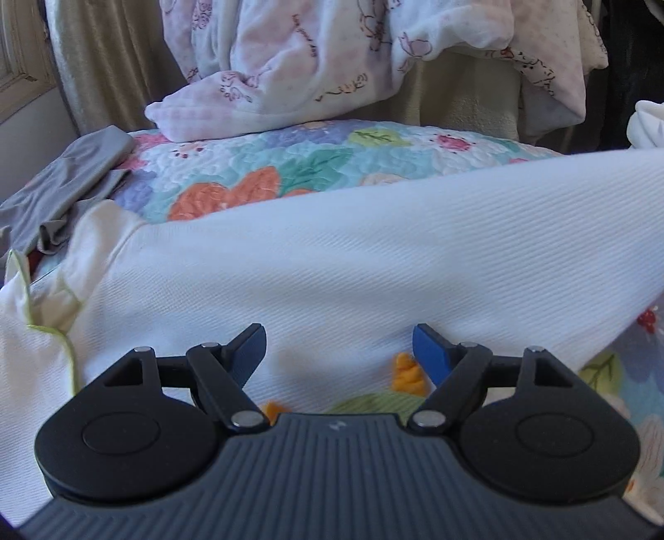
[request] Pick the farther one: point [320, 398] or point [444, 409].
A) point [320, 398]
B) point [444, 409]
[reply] A
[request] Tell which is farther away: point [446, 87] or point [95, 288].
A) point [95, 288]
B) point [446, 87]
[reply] B
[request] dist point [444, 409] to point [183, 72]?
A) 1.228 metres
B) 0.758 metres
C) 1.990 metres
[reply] B
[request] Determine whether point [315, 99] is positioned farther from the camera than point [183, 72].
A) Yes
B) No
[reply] B
